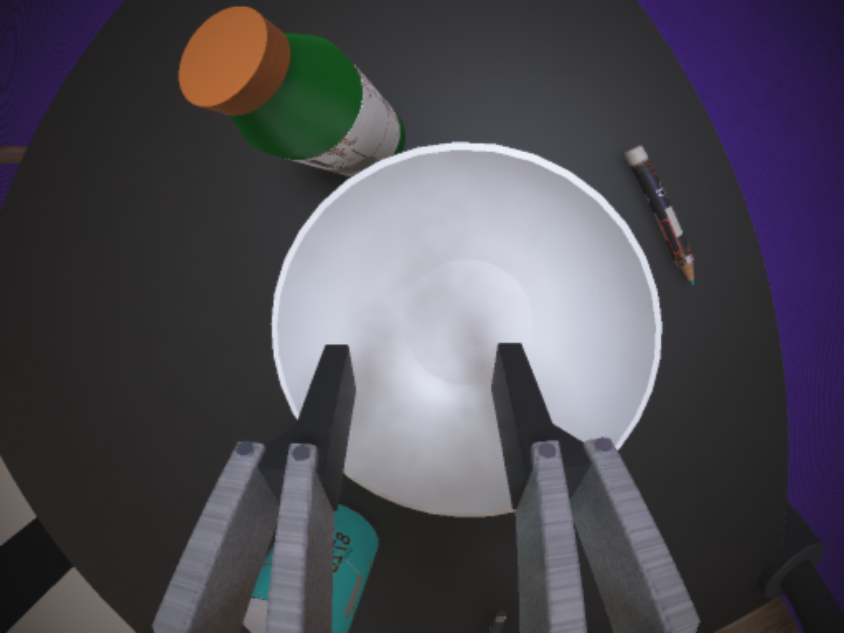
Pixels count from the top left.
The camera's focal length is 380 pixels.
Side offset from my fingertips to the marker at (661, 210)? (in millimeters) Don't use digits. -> one hundred thirty millimetres to the right
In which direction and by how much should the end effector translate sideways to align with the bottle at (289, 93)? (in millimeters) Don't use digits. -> thirty-nine millimetres to the left
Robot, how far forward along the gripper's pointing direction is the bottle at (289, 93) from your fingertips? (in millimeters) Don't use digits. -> twenty millimetres
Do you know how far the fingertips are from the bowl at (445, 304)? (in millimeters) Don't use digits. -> ninety-two millimetres
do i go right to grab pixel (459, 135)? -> yes
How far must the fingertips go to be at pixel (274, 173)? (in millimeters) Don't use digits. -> one hundred sixty-six millimetres
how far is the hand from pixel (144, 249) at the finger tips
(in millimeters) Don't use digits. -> two hundred fifty-nine millimetres
